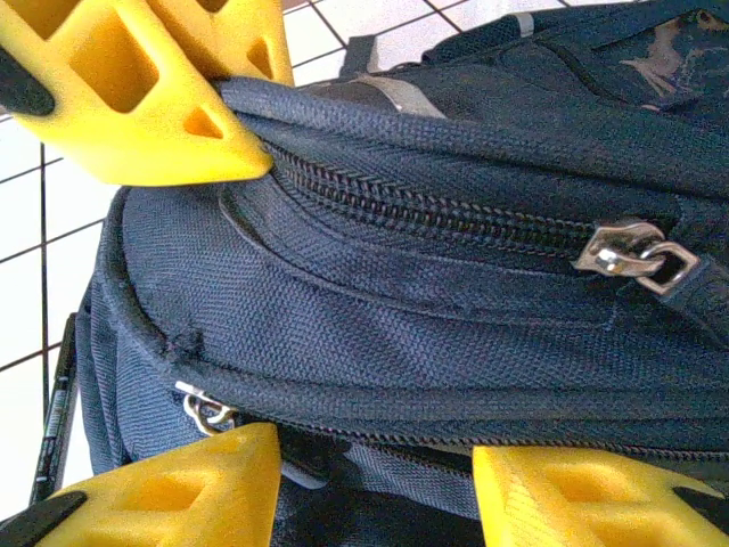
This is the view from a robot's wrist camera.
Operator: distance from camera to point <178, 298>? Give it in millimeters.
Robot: 89 millimeters
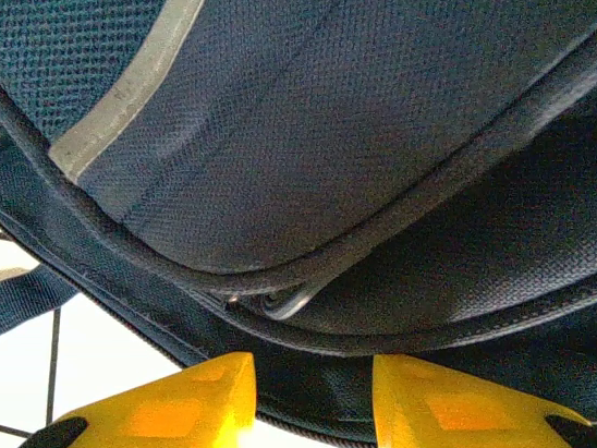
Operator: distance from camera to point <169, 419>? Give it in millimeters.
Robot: 72 millimeters
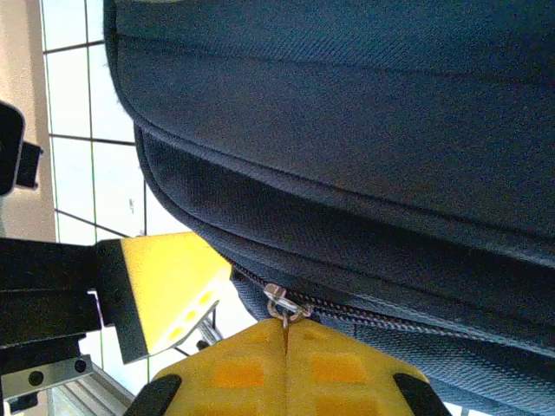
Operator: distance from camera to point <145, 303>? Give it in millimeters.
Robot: 157 millimeters
